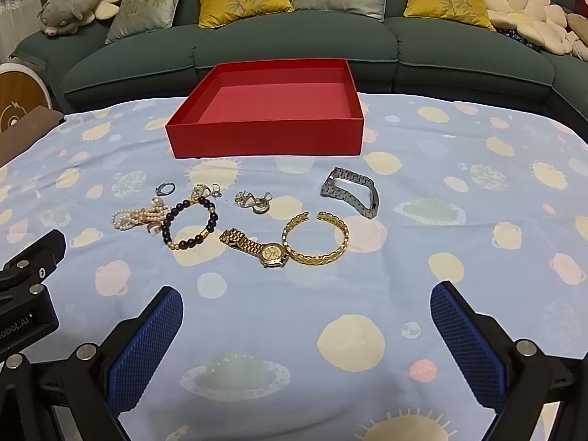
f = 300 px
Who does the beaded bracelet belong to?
I can't tell from the photo who owns it.

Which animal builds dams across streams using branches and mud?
Beavers build dams with branches and mud.

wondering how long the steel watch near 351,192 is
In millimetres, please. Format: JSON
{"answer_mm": 62}

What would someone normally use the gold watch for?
Telling the time.

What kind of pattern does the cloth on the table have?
It has scattered rounded patches in yellow, pink and pale green on a light blue background.

